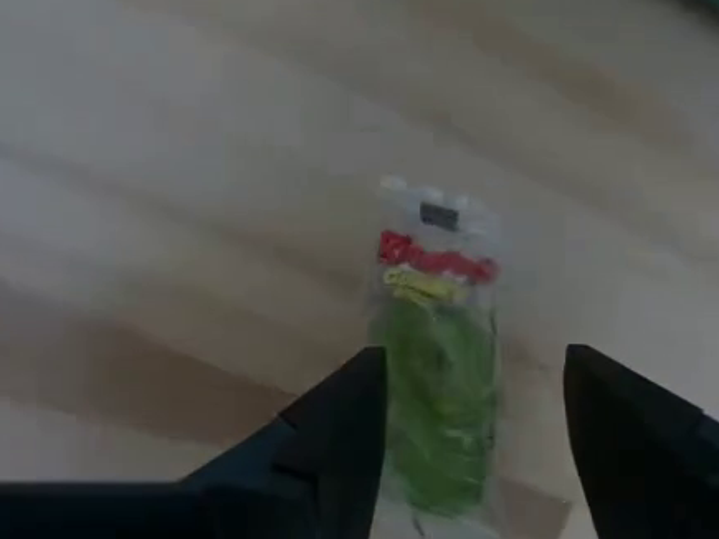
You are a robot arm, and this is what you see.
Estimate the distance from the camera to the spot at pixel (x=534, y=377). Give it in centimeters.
11.8
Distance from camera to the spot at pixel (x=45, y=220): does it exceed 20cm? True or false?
false
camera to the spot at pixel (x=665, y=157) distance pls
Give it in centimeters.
11.7
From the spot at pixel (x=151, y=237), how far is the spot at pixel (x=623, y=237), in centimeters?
10.2
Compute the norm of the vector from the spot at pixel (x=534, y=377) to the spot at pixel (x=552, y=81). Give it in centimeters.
6.6
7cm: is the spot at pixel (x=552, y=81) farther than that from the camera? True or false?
true
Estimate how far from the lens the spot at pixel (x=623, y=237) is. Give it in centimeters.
11.8
